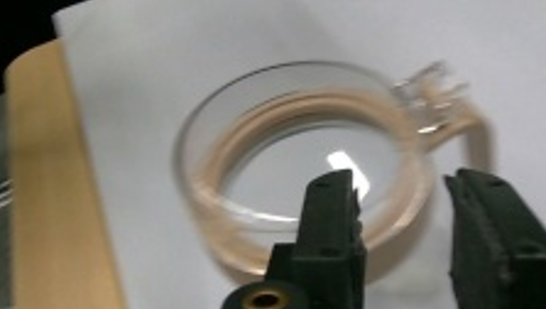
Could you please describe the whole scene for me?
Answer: A round, clear object with a tan or beige ring around it sits on a white surface, with a metallic fitting at one side. Dark gripper fingers reach in from the bottom of the view, and a light wooden edge is visible on the left. The picture is somewhat blurry.
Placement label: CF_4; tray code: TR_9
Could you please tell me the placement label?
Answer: The placement label is CF_4.
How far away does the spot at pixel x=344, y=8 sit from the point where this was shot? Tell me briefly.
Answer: 0.395 m from the camera.
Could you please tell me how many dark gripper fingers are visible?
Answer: Two fingers
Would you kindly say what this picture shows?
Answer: It shows a dark gripper in front of a round, transparent object with a tan ring, resting on a white surface.
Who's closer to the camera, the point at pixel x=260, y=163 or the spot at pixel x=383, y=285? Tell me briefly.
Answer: The point at pixel x=260, y=163 is nearer the lens.
